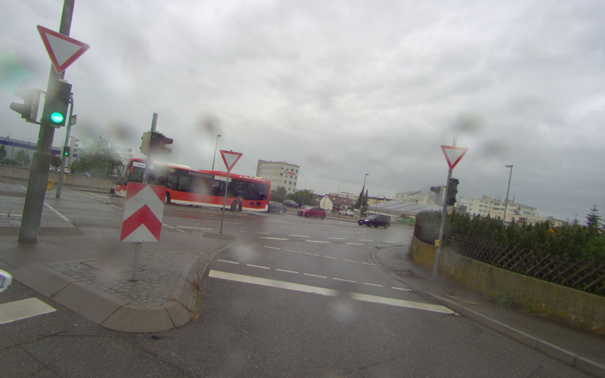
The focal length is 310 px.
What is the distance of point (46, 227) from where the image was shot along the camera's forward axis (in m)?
7.29

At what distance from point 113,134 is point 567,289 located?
27.5 ft

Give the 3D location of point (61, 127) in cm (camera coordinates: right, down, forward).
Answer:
(-475, -132, 609)

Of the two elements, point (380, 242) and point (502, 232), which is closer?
point (502, 232)

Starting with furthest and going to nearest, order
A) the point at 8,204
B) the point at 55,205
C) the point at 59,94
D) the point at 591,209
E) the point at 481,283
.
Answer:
the point at 591,209, the point at 55,205, the point at 8,204, the point at 481,283, the point at 59,94

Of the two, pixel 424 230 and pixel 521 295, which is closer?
pixel 521 295

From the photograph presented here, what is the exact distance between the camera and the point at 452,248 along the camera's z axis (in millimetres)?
10190

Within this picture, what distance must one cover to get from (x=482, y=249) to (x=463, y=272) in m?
0.83

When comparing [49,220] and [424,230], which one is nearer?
[49,220]

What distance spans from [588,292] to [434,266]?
504 cm

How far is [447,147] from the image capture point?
9.79 meters

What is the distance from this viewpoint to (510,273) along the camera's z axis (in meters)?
7.36

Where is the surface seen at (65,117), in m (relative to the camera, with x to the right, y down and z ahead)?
(-4.59, -1.47, 5.98)

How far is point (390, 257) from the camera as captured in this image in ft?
45.1

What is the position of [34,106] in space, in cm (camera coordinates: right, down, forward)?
(-499, -162, 577)

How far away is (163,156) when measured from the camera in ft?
28.0

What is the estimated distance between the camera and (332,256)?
443 inches

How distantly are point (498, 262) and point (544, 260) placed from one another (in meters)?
1.37

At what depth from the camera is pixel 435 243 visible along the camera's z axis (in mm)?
11864

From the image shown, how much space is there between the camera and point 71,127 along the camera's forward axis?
20.8ft

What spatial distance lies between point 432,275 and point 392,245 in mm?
10256

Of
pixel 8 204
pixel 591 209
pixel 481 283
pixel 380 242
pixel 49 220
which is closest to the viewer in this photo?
pixel 481 283

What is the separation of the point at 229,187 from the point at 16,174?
1843 centimetres
